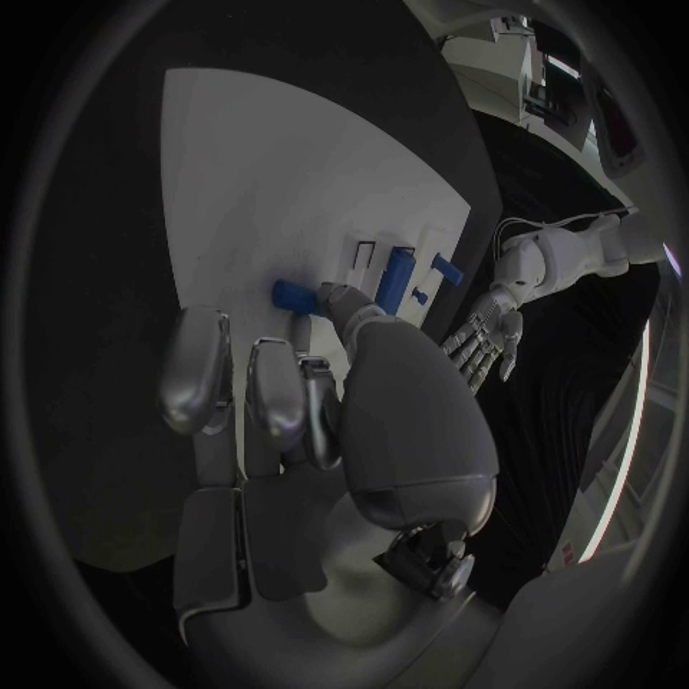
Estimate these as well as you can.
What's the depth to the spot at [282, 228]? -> 11.2 cm.
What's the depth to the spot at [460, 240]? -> 32.6 cm.
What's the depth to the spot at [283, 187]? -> 9.7 cm.
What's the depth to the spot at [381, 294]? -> 17.6 cm.
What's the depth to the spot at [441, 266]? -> 24.7 cm.
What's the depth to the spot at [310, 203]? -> 11.4 cm.
